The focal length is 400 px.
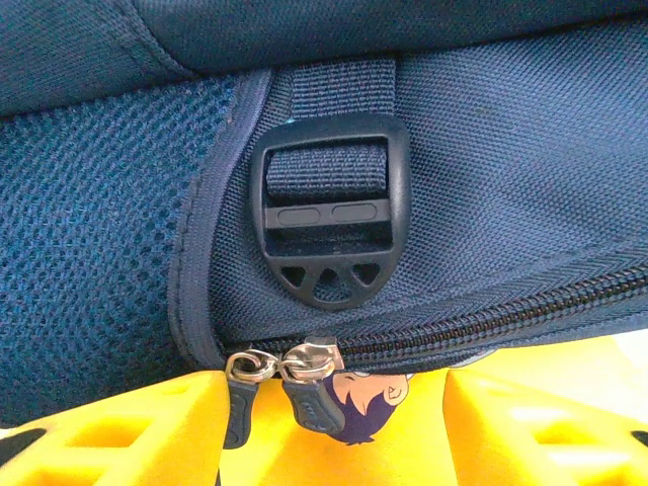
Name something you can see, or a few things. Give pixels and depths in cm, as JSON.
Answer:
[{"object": "student bag", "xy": [507, 152], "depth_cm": 8.5}, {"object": "black strap buckle", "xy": [330, 217], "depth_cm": 8.4}]

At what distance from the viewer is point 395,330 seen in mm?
88

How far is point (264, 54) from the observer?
90mm

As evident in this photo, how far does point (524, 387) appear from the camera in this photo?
7.9 cm

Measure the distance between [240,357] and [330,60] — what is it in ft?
0.238

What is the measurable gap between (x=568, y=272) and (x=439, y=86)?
0.049 m

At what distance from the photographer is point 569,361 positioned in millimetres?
134

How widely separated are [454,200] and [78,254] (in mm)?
94

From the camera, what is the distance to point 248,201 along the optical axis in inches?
3.52

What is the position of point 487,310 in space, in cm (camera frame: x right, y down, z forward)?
(3.4, 1.4, 8.4)

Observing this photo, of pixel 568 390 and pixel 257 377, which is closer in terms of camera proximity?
pixel 257 377

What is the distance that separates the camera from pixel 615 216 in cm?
8.2

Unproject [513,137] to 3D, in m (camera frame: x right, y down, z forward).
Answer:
(0.040, -0.023, 0.085)

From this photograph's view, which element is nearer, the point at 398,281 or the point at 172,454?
the point at 172,454

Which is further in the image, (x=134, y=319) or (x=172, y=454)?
(x=134, y=319)

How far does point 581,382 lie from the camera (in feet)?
0.428

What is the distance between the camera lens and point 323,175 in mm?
85

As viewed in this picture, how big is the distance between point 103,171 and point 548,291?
0.110m
